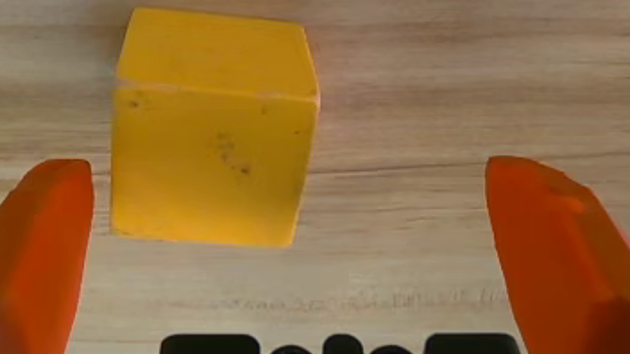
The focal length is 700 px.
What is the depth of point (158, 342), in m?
0.231
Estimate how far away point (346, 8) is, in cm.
16.8
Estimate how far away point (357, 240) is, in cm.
20.9
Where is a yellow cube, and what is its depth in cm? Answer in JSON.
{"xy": [217, 92], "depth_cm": 13.4}
